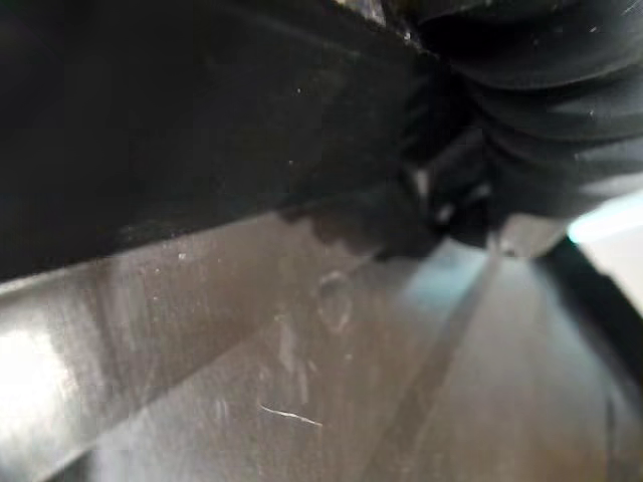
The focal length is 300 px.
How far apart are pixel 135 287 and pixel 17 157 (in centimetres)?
3.4

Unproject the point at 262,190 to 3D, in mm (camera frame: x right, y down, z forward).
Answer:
(-18, -16, 79)

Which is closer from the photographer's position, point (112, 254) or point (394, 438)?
point (112, 254)

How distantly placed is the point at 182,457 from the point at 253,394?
0.019 m

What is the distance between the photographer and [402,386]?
103mm

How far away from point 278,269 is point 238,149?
0.134 ft

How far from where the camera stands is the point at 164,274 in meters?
0.071

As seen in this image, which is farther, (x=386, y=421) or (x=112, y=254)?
(x=386, y=421)

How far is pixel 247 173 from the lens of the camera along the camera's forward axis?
68 millimetres

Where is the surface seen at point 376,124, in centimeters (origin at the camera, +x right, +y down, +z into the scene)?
(1.2, -3.3, 7.8)

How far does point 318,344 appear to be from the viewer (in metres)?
0.093

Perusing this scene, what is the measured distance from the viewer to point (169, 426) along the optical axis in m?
0.062

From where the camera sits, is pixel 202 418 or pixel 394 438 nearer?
pixel 202 418

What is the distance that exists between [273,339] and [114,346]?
3.7 cm

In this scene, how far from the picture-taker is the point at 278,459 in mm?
74

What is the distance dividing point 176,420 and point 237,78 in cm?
6.6

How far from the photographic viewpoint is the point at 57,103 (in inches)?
2.61

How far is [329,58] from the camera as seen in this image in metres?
0.052

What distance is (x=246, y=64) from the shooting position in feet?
0.149

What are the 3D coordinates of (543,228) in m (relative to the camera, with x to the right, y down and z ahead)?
(0.067, -0.007, 0.096)

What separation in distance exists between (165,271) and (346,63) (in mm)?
59
